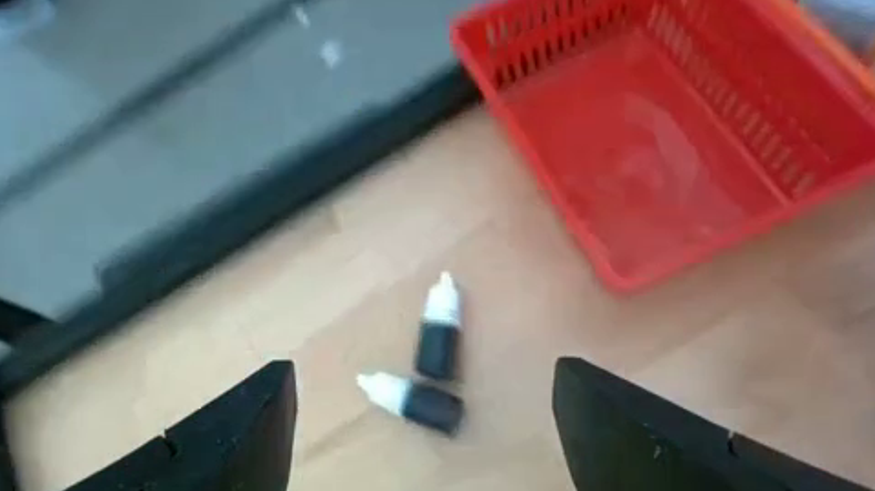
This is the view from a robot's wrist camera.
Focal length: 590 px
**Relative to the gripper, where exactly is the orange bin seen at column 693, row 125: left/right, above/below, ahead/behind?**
Right 14.6 cm, up 2.7 cm, forward 19.4 cm

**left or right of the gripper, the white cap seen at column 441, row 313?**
Right

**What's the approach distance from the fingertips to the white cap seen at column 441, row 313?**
About 15.0 cm

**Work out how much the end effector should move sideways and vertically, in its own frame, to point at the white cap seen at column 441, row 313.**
Right 2.3 cm, down 5.2 cm

